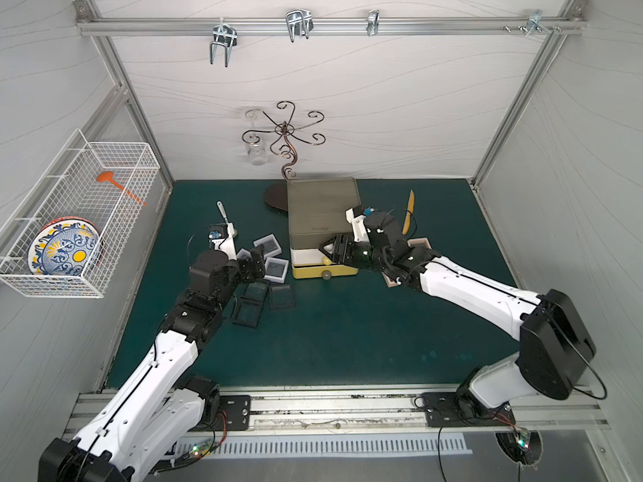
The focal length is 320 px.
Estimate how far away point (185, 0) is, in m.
0.800
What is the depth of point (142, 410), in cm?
44.7
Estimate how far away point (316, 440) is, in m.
0.721
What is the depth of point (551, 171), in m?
0.894
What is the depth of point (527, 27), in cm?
79.5
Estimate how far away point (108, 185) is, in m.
0.787
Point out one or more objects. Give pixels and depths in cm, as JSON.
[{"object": "blue yellow patterned plate", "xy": [69, 246], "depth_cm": 63.9}, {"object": "metal hook", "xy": [298, 21], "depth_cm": 78.2}, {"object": "dark metal scroll stand", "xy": [282, 146], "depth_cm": 86.0}, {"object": "aluminium top rail", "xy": [87, 26], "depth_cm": 78.7}, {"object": "metal hook", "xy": [535, 22], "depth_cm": 77.9}, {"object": "clear glass cup", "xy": [258, 157], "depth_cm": 105.5}]
